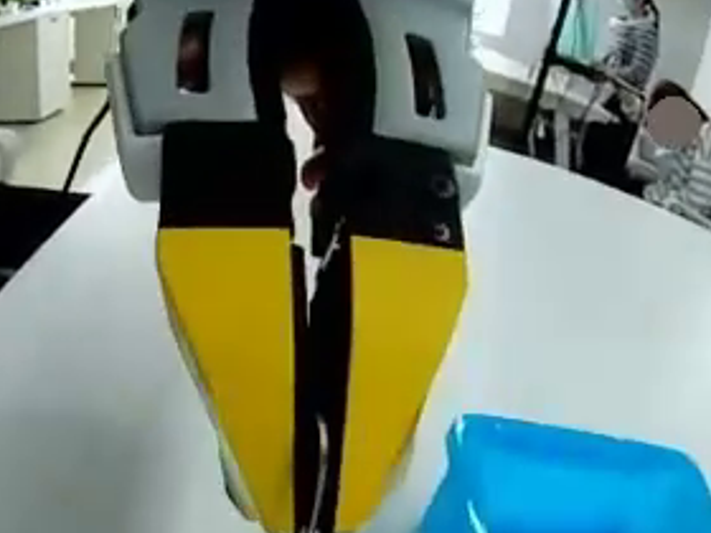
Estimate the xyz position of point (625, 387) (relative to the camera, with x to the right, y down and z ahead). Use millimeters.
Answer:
(182, 69, 320)

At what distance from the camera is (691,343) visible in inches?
15.96

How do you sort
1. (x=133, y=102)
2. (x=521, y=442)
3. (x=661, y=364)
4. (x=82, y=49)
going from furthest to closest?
(x=82, y=49) → (x=661, y=364) → (x=521, y=442) → (x=133, y=102)

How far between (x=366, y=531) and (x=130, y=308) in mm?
177

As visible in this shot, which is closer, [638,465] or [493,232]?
[638,465]

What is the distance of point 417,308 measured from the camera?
85 mm

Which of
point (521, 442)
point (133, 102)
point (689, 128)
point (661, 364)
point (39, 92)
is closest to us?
point (133, 102)

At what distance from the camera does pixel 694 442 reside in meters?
0.288

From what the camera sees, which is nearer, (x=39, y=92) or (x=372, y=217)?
(x=372, y=217)

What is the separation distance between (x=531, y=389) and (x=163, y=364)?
20.2cm

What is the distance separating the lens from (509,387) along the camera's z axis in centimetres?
28.8

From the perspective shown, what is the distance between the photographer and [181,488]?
186 mm

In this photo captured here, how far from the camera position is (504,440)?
0.182m

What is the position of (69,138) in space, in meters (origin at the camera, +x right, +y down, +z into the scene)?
(-1.533, -0.796, 2.652)

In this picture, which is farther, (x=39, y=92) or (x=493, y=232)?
(x=39, y=92)

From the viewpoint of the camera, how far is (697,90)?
3530 millimetres

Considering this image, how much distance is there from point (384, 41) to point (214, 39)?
35 millimetres

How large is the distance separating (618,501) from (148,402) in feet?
0.706

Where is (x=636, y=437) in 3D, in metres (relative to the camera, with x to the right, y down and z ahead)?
(0.171, 0.091, 0.278)

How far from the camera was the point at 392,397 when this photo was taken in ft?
0.261

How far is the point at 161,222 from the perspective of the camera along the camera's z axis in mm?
80

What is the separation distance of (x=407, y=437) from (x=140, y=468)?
15.3 centimetres
